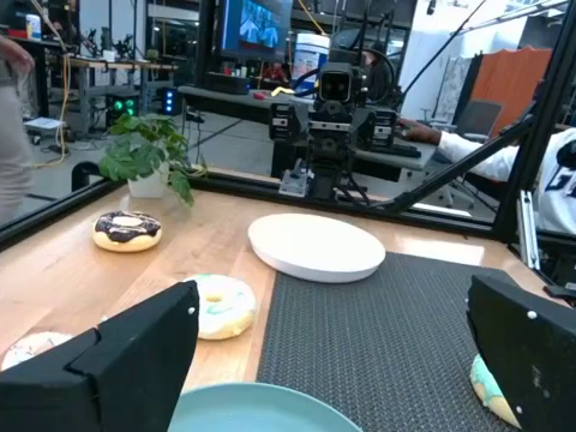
how far left-right is the teal plate at pixel (247, 407) relative to the hand
A. 4 centimeters to the right
B. 4 centimeters to the left
=> B. 4 centimeters to the left
How far are the pincers' tips from the white donut at pixel (228, 304)?
A. 47 centimeters
B. 29 centimeters
=> B. 29 centimeters
find the forward offset of the teal plate at pixel (247, 407) from the fingertips along the gripper's pointing direction
A. 7 centimeters
B. 12 centimeters
C. 4 centimeters
D. 2 centimeters
=> B. 12 centimeters
